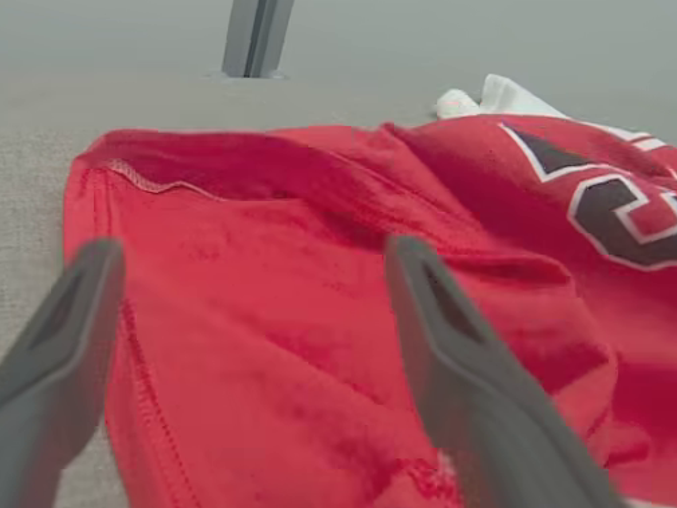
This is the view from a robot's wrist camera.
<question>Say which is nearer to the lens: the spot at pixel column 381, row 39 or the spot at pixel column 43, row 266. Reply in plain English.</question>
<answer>Should be the spot at pixel column 43, row 266.</answer>
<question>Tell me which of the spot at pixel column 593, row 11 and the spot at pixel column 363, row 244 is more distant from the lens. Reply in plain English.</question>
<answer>The spot at pixel column 593, row 11, I'd say.</answer>
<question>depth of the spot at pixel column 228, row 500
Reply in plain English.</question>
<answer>Somewhere near 17.3 cm.</answer>
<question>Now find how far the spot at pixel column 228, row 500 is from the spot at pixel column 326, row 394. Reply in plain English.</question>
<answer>Approximately 4.1 cm.</answer>
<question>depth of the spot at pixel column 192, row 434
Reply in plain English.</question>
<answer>That's 18.3 cm.</answer>
